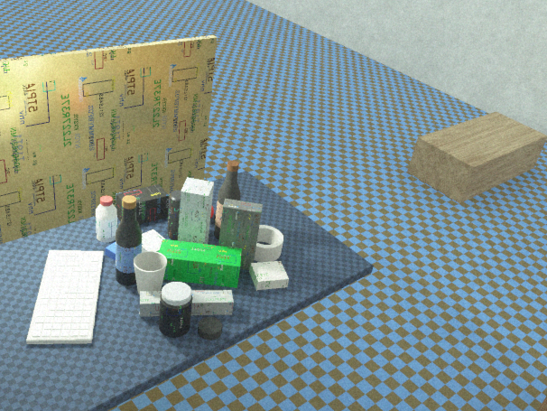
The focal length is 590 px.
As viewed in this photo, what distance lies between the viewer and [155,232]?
1569 mm

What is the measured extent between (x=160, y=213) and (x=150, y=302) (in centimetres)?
37.9

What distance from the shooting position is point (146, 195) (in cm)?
162.2

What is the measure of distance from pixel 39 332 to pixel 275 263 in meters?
0.59

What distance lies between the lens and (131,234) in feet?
4.42

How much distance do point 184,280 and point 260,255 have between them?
218 mm

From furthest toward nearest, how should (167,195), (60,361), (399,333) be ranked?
(399,333)
(167,195)
(60,361)

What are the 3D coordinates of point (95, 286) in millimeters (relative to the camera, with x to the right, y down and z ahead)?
(-418, 191, 1386)

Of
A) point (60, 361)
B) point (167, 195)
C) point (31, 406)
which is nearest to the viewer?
point (31, 406)

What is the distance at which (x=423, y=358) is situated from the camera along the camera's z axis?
7.552 feet

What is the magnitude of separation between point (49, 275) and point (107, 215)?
0.681 feet

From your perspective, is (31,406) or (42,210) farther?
(42,210)

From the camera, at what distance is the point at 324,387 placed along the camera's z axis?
2.11 metres

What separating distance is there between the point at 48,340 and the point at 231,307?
402 mm

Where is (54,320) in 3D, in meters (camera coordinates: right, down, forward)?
(-0.474, 0.248, 1.279)

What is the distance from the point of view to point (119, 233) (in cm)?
135.1

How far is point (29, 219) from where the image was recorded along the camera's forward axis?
1788mm

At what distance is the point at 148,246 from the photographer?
1.52 metres

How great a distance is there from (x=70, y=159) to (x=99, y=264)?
0.47 metres

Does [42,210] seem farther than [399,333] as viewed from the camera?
No

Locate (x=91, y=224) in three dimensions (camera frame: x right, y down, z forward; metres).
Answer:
(-0.493, 0.051, 1.603)

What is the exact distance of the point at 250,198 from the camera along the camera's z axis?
1827mm
